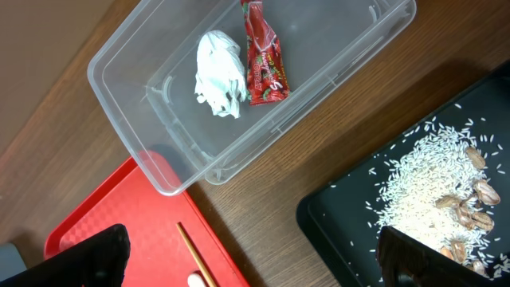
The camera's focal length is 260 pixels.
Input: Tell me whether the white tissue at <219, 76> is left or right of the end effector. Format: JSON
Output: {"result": "left"}
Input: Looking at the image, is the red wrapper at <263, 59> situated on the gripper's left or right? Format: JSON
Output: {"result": "right"}
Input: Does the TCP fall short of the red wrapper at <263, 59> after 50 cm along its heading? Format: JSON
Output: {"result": false}
